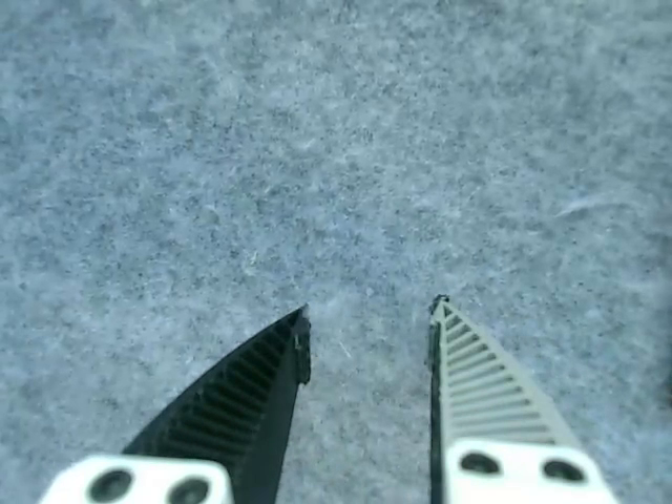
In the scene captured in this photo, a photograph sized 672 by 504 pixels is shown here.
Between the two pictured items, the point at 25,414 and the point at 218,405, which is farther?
the point at 25,414

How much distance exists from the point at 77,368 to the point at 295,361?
0.07m

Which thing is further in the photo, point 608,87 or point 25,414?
point 25,414

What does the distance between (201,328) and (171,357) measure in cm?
1.3

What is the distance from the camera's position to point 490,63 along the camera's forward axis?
12.5 centimetres

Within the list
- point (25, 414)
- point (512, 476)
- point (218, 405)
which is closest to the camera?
point (512, 476)

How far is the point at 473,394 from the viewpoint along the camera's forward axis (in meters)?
0.09

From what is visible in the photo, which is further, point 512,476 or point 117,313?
point 117,313

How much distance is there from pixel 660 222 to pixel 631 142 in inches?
0.91

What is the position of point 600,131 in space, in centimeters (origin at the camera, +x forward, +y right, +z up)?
(12.6, 7.0, 3.2)

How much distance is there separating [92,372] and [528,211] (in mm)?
136

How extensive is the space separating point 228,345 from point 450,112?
91 mm

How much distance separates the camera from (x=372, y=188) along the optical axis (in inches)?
5.16

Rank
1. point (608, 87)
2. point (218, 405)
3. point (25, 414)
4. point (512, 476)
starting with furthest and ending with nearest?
point (25, 414) → point (608, 87) → point (218, 405) → point (512, 476)

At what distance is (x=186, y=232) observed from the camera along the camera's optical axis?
13.6 cm

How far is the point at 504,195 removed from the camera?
0.425ft

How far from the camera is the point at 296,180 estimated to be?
132 millimetres

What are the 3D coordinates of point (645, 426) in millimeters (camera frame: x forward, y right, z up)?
(137, 89, -50)

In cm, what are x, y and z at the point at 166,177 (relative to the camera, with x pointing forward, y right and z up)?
(13.4, -4.8, 2.1)

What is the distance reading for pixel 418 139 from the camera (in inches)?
5.06

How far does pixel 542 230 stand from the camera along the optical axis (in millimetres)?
130

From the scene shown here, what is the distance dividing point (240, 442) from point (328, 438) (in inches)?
2.47

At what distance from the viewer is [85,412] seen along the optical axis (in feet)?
0.48
